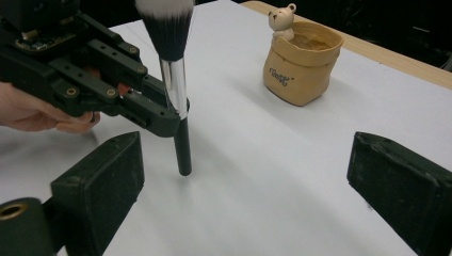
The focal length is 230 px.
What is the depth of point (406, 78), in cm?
33.2
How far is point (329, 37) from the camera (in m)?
0.27
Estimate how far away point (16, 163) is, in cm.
23.7
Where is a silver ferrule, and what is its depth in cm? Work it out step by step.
Position in the image: (173, 67)
Edge pixels: (166, 89), (184, 88)
Apparent span = sqrt((184 - 166)^2 + (89 - 88)^2) = 18 px
Actual span: about 1.1 cm
Distance from the camera = focal length * actual span / apparent span = 230 * 1.1 / 18 = 14.1 cm
